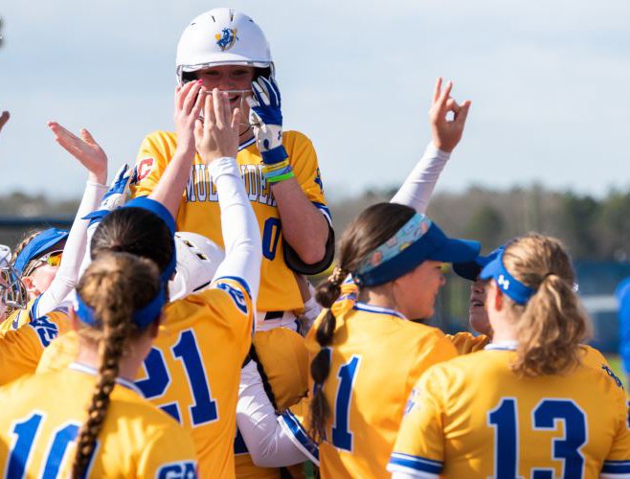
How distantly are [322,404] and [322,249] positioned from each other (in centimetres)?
188

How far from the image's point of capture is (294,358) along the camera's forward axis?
8.76 m

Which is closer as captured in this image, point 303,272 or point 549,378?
point 549,378

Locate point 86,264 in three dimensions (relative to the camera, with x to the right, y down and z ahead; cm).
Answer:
(-86, 10, 763)

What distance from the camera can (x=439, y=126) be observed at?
30.0ft

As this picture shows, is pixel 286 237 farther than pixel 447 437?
Yes

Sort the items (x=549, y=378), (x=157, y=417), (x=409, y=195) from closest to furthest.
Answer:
(x=157, y=417), (x=549, y=378), (x=409, y=195)

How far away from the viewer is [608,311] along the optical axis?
53844mm

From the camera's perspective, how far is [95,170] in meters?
10.3

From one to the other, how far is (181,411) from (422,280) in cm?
116

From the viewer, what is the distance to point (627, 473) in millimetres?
7020

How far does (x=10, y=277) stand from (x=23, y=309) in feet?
2.33

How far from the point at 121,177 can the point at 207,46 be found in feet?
2.45

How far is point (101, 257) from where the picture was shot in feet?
20.5

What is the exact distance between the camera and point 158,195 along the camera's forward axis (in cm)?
815

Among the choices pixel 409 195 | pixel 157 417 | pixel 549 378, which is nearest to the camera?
pixel 157 417

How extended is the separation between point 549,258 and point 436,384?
623mm

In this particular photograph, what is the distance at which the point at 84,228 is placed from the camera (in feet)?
31.3

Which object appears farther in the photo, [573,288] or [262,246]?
[262,246]

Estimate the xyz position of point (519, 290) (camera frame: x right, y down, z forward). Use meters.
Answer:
(0.70, 0.18, 6.99)

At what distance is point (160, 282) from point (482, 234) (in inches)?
2743

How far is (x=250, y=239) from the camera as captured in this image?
24.6ft

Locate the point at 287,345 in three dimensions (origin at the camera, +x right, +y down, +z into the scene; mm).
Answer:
(-118, 458, 8789)
